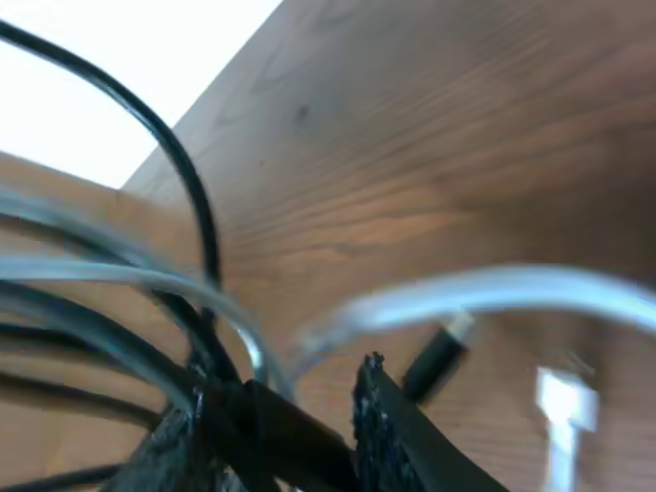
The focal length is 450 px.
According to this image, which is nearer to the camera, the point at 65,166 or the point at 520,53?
the point at 520,53

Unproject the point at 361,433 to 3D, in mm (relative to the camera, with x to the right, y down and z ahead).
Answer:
(5, 30, 72)

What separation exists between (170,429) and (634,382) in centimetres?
15.9

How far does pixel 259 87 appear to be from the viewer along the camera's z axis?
19.19 inches

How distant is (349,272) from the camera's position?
288 mm

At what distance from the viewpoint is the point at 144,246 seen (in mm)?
664

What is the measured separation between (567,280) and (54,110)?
81.4 centimetres

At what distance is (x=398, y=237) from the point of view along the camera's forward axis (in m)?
0.265

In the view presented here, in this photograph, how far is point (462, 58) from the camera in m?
0.267

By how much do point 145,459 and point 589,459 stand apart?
163 millimetres

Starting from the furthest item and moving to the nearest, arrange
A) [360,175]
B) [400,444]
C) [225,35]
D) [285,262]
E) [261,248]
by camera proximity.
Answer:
[225,35]
[261,248]
[285,262]
[360,175]
[400,444]

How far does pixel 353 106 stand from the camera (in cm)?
33.7

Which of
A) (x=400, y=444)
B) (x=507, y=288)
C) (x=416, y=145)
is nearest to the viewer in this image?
(x=400, y=444)

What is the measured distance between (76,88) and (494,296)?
0.714 meters

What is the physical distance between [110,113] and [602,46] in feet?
2.355

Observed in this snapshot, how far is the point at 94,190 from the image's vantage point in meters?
0.920

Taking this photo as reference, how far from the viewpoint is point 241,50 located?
0.569m

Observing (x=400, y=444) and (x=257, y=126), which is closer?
(x=400, y=444)

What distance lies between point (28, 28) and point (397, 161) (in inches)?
22.98

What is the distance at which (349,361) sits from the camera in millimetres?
266

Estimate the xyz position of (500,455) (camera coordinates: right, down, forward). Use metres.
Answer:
(0.069, 0.085, 0.188)

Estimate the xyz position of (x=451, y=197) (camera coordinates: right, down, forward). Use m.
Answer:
(0.064, -0.025, 0.244)
